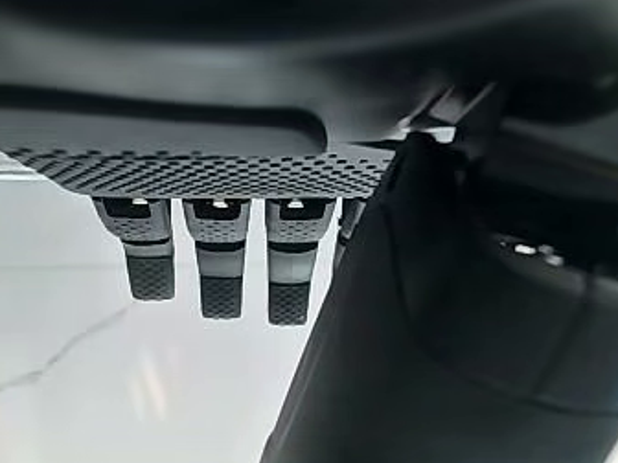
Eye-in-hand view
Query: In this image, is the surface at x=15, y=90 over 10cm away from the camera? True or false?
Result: false
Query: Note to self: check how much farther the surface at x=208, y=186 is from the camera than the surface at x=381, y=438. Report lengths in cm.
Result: Roughly 5.5cm.
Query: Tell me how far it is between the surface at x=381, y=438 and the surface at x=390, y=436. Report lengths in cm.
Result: About 0.1cm.
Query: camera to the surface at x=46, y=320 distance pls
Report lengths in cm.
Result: I'd estimate 70.3cm.
